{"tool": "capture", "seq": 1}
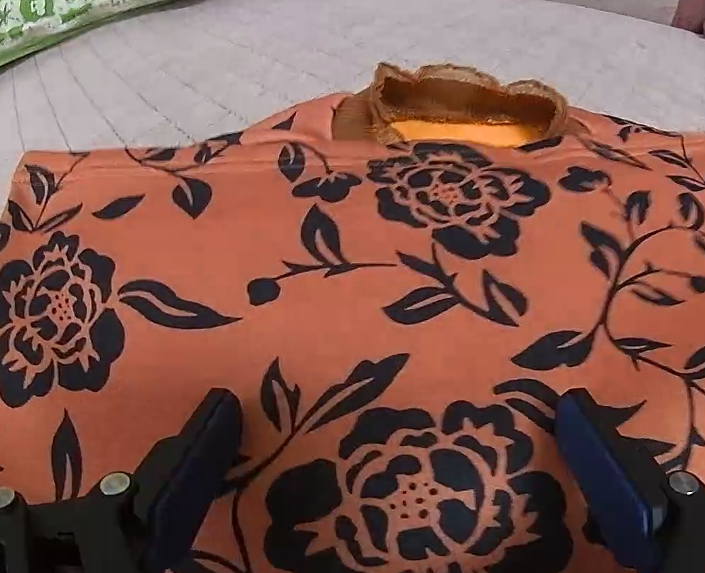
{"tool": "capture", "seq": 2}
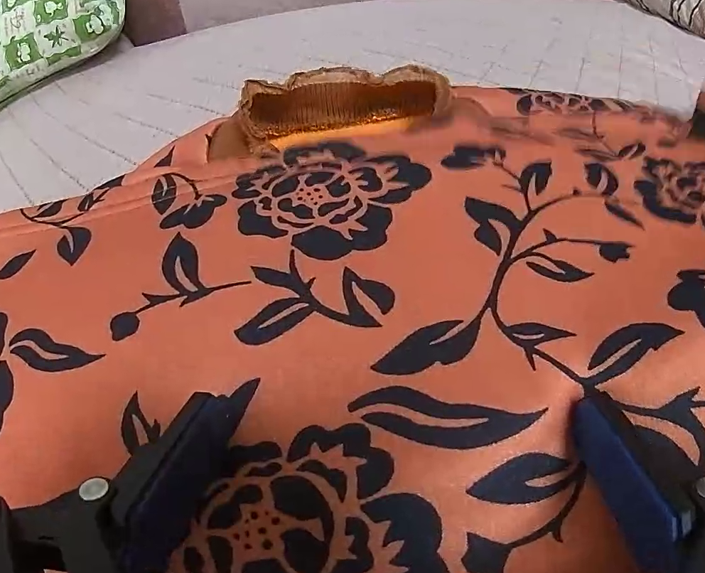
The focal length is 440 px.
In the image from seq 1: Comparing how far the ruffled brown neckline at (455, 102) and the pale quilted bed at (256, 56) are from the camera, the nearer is the ruffled brown neckline.
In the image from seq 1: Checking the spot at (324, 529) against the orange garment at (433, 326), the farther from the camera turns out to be the orange garment at (433, 326).
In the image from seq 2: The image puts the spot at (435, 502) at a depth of 8.7 cm.
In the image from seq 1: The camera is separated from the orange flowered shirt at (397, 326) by 13.9 cm.
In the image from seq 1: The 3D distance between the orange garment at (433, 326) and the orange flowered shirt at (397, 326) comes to 1.2 cm.
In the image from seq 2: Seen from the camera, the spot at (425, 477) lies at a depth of 9.1 cm.
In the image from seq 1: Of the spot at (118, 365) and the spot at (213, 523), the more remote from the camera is the spot at (118, 365).
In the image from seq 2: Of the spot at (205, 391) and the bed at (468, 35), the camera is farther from the bed at (468, 35).
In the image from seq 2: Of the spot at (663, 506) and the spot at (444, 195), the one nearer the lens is the spot at (663, 506).
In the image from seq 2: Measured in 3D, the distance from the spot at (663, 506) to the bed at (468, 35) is 40.9 cm.
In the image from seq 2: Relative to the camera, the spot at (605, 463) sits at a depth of 7.9 cm.
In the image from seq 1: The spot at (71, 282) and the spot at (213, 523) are 11.2 cm apart.
